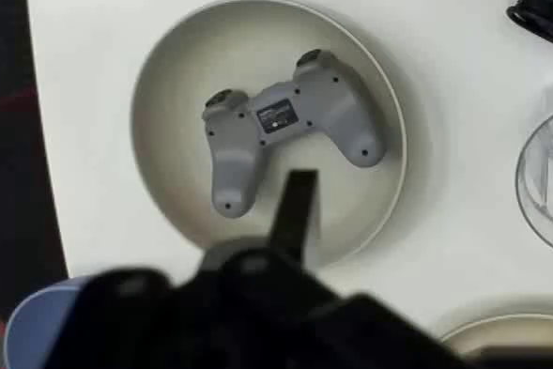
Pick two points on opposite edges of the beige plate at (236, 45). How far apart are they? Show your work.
True span ≈ 21.5 cm
Opposite edges: (133, 106), (405, 149)
Apparent span = √((405 − 133)² + (149 − 106)²) = 275 px
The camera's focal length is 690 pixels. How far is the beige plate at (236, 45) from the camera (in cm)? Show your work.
Depth = focal length × true span ÷ apparent span = 690 × 21.5 ÷ 275 = 53.9 cm
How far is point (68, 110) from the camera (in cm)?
60.9
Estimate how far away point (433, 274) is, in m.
0.578
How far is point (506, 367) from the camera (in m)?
0.091
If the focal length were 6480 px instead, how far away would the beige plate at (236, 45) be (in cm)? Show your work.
Depth = focal length × true span ÷ apparent span = 6480 × 21.5 ÷ 275 = 506.6 cm
